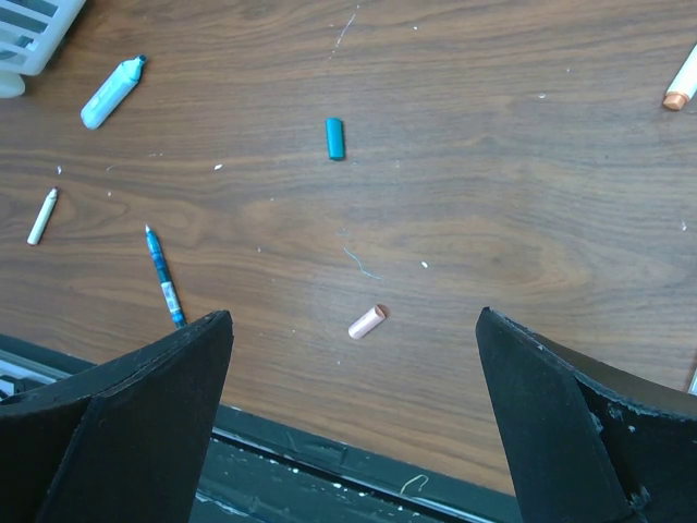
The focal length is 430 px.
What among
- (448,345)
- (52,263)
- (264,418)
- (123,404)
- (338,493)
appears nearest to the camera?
(123,404)

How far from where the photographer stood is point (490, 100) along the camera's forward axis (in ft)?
0.971

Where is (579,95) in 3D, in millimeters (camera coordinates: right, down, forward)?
(144, -112, 274)

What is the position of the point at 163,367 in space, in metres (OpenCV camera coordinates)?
(-0.044, 0.023, 0.098)

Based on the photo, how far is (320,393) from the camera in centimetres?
37.0

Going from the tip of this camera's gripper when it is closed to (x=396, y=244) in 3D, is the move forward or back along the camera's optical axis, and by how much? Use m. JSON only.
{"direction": "forward", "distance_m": 0.182}

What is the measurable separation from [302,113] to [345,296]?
15.6 cm

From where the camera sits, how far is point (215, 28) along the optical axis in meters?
0.384

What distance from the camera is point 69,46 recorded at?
46.3cm

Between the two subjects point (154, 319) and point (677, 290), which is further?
point (154, 319)

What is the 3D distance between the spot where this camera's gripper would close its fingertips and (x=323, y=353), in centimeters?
22.4

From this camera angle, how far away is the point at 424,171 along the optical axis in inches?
12.55

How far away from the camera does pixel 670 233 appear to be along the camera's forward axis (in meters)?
0.261

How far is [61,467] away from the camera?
0.065m

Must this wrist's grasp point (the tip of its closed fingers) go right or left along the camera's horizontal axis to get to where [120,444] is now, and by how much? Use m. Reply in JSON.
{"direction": "left", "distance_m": 0.044}

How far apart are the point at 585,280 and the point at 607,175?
69 mm

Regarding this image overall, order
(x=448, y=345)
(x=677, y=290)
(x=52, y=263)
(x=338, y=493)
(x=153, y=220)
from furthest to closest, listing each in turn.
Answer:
1. (x=52, y=263)
2. (x=153, y=220)
3. (x=338, y=493)
4. (x=448, y=345)
5. (x=677, y=290)

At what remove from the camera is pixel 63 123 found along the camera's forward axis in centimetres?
47.7

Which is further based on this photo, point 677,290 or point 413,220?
point 413,220

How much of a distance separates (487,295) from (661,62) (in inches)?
7.00

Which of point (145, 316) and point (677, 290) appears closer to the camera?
point (677, 290)

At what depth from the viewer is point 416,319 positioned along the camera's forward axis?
33.0 cm

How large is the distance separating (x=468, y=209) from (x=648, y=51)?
14.2 cm

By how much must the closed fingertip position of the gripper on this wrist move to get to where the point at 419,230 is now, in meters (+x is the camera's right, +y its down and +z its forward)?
(0.049, -0.046, 0.174)

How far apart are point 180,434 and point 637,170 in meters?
0.290

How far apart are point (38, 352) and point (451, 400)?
513 mm

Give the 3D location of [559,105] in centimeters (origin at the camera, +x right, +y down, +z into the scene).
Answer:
(13.3, -10.7, 27.9)
